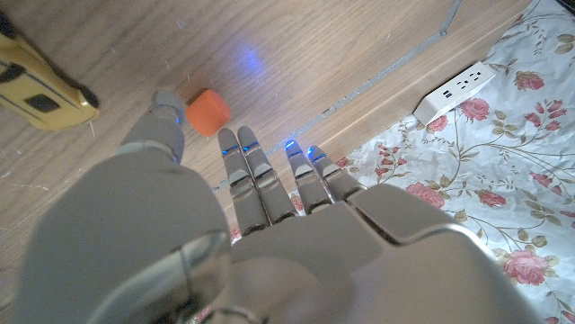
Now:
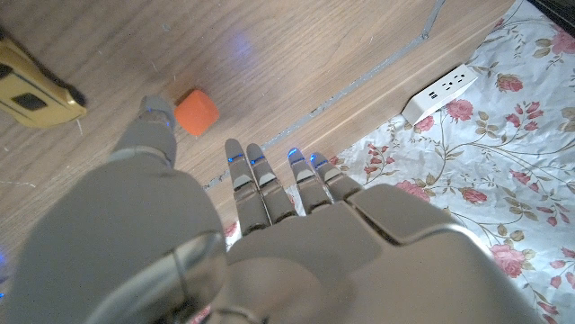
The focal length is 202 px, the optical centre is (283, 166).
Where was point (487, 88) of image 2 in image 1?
[504, 86]
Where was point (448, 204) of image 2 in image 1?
[464, 207]
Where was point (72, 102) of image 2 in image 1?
[85, 103]
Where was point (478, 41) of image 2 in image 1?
[496, 38]
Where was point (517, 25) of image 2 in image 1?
[537, 20]
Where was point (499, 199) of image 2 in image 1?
[519, 202]
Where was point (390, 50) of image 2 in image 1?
[406, 48]
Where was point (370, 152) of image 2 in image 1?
[381, 153]
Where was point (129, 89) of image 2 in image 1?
[142, 90]
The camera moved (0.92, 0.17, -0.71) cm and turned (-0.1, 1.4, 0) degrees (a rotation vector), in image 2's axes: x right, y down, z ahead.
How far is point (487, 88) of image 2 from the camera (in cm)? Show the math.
In image 1: (504, 86)
Lens distortion: small, but non-square pixels can throw off triangulation
Depth by eye ≈ 47.5 cm
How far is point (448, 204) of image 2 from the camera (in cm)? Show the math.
In image 1: (464, 207)
Lens distortion: small
With the camera's turn undone = (464, 207) rotated by (0.1, -1.4, 0) degrees = (455, 206)
Parallax in x = 455 - 448 = 7 px, too small to triangulate
Depth by eye ≈ 41.3 cm
